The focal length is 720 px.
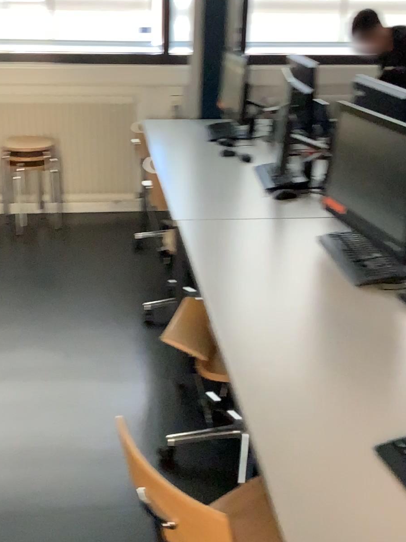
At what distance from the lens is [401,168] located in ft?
7.26

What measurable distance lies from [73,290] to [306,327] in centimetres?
221

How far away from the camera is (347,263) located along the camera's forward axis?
2.40 meters

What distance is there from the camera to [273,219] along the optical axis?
2853 mm

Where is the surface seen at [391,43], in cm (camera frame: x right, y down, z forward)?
(111, -135, 432)

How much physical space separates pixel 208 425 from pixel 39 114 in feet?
9.78

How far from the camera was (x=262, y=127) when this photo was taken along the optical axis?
4331mm

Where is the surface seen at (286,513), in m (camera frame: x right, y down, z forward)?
(0.15, 0.43, 1.29)

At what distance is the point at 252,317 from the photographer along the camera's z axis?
6.54 ft

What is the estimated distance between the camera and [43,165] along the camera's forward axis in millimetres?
4795

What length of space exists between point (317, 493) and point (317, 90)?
367cm

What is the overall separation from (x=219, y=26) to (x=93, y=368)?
2620 mm

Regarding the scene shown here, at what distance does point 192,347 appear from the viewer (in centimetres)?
245

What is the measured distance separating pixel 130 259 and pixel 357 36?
1955 millimetres

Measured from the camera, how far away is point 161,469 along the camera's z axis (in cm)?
254

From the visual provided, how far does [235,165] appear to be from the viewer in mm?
3705

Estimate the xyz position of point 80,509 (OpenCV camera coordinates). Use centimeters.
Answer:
(-39, 77, 229)
